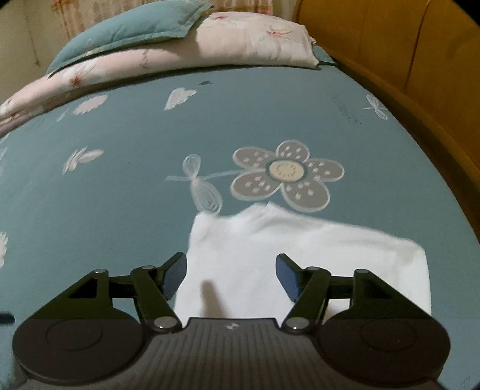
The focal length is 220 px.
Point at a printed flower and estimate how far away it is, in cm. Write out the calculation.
Pixel: (287, 169)
Edges: (236, 163), (328, 181)
Size in the image = sqrt((328 - 236)^2 + (181 - 163)^2) = 94 px
True size ≈ 13.3 cm
Depth = focal length * true size / size in the image = 220 * 13.3 / 94 = 31.1 cm
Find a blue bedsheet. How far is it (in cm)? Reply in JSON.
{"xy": [102, 206], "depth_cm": 29.4}
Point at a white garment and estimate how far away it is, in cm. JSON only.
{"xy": [230, 279], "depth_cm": 19.2}
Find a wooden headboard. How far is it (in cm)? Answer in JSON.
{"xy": [390, 45], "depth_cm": 34.3}
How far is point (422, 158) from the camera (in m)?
0.302
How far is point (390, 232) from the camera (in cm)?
22.2
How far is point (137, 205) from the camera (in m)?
0.289
